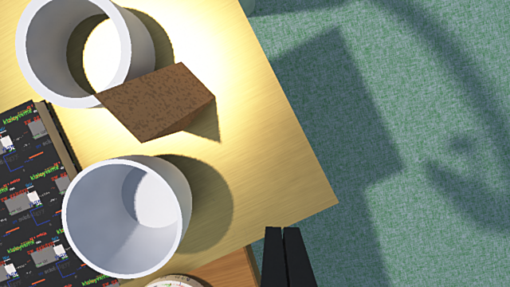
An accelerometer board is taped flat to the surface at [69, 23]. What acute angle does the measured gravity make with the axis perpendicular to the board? Approximately 90°.
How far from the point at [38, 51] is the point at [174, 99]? Approximately 0.120 m.
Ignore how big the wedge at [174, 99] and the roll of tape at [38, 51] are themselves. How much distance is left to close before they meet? Approximately 0.006 m.
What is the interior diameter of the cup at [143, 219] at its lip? Approximately 0.086 m.
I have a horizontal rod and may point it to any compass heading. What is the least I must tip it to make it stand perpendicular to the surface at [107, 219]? Approximately 13°.
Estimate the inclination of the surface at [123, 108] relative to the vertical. Approximately 27°.
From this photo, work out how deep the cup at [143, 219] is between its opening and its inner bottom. Approximately 0.064 m.
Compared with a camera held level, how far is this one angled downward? Approximately 81°.
